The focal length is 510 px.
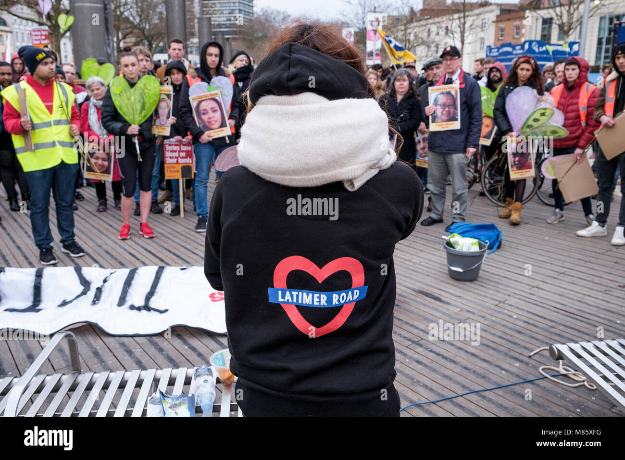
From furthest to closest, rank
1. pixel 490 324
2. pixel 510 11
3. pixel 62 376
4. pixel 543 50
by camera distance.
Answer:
1. pixel 510 11
2. pixel 543 50
3. pixel 490 324
4. pixel 62 376

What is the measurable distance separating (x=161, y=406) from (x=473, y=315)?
3.04 metres

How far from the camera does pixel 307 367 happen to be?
1362 mm

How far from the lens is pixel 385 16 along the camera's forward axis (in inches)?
497

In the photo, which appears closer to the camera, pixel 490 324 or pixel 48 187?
pixel 490 324

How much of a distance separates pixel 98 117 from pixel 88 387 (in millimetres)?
5995

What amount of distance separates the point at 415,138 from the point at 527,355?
17.8ft

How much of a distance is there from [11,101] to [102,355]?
3.25m

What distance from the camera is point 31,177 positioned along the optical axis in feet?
18.7

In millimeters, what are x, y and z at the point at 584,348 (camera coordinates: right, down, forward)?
(1753, 761, 3299)

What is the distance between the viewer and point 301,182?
4.35 ft

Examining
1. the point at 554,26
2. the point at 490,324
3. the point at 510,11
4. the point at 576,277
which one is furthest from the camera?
the point at 510,11

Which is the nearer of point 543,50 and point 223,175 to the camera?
point 223,175

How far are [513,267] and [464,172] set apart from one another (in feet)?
5.73

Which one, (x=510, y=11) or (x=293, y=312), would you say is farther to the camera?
(x=510, y=11)

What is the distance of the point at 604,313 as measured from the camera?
15.3ft

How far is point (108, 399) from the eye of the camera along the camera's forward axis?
265 centimetres

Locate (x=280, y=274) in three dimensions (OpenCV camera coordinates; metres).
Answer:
(-0.09, 0.12, 1.38)

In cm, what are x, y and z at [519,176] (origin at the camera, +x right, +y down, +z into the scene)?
(308, -79, 762)

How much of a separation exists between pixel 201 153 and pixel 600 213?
18.3 feet

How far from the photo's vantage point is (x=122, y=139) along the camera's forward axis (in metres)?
6.46

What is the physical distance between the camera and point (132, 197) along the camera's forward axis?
6.84 meters

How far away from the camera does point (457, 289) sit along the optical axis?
5207 millimetres
